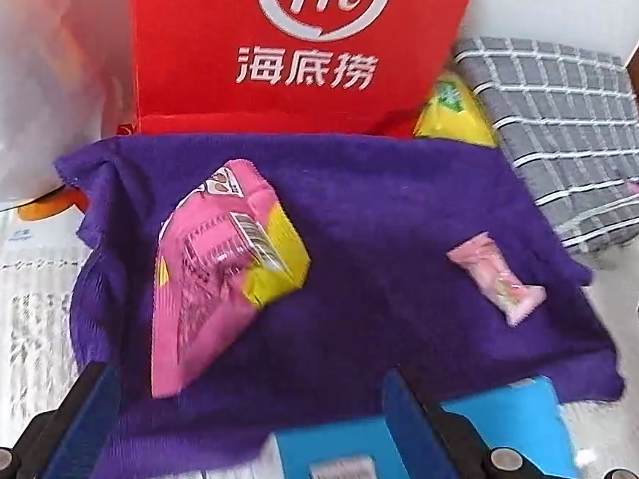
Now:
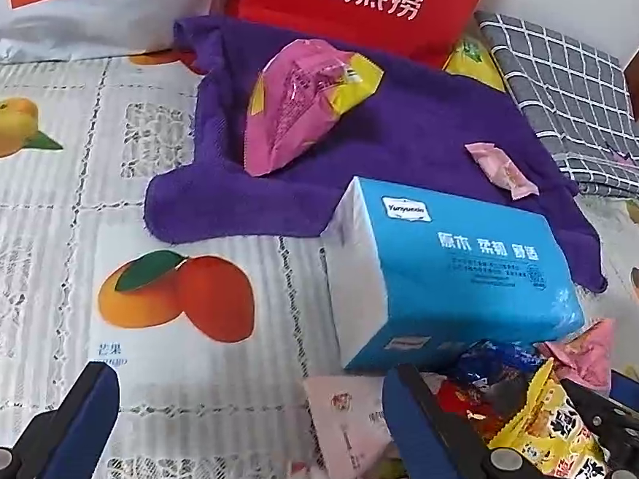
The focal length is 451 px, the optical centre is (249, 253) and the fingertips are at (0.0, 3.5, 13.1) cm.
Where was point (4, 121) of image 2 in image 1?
out of view
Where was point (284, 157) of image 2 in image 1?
[195, 370]
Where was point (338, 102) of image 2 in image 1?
[254, 291]
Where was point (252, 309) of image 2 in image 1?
out of view
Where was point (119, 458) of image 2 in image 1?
out of view
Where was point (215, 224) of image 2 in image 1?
[123, 472]
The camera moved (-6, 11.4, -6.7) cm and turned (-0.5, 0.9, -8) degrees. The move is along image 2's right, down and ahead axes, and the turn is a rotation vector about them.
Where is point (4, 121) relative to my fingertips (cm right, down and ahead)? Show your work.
Match in image 1: out of view, so can't triangulate
Estimated depth ≈ 28.1 cm
Right of the camera ≈ -17.7 cm
Down from the camera ≈ -9.6 cm
From the fingertips = (right, down, depth) - fingertips = (-17.7, -9.6, 28.1) - (0.0, 3.5, 13.1) = (-17.7, -13.1, 15.0) cm
Is that point where the fingertips would close? no
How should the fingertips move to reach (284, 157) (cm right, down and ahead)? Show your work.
Match in image 1: (195, 370)
Lens distortion: small
Corrected for the turn = (195, 370) rotated by (0.5, -0.9, 8) degrees = (172, 357)
Disparity in y = 357 - 157 = 200 px
Pixels from centre = 357 - 253 = 104 px
Depth = (focal length · move down - pixels from centre · move ahead) / disparity = (451 · 11.4 - 104 · (-6.7)) / 200 = (5141.4 - (-696.8)) / 200 = 5838.2 / 200 = 29.2 cm
Right of the camera = (x - centre x) · depth / focal length = (284 - 249) · 29.2 / 451 = 2.3 cm
Down from the camera = (y - centre y) · depth / focal length = (157 - 253) · 29.2 / 451 = -6.2 cm
From the fingertips = (right, down, depth) - fingertips = (2.3, -6.2, 29.2) - (0.0, 3.5, 13.1) = (2.3, -9.7, 16.1) cm
Is that point where the fingertips would close? no
